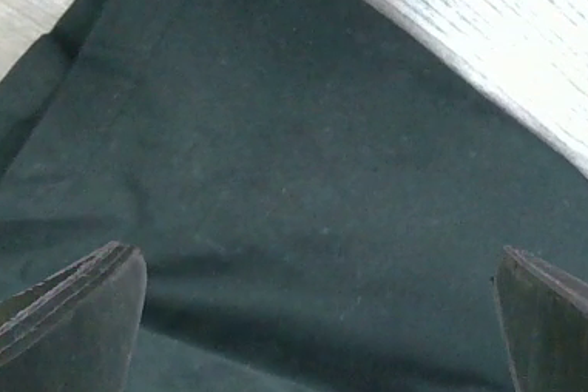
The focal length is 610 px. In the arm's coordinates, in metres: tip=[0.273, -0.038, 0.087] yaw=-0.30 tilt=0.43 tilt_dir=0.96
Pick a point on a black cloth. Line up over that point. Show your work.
Black cloth: at (321, 193)
Spot straight below the gripper: (291, 144)
Error right in the picture ≈ 0.011 m
Error up in the picture ≈ -0.021 m
Picture right, in the arm's axes = (cos(yaw), sin(yaw)) = (cos(-0.30), sin(-0.30)) = (0.955, -0.296)
Picture up, in the arm's axes = (-sin(yaw), cos(yaw)) = (0.296, 0.955)
Move = error right × picture right + error up × picture up = 0.011 × (0.955, -0.296) + (-0.021) × (0.296, 0.955) = (0.004, -0.023) m
New position = tip + move = (0.273, -0.038) + (0.004, -0.023) = (0.277, -0.061) m
Length of the move = √(0.004² + (-0.023)²) = 0.023 m
Lined up before the move (within 0.02 m)? 0.023 ≥ 0.02, so no
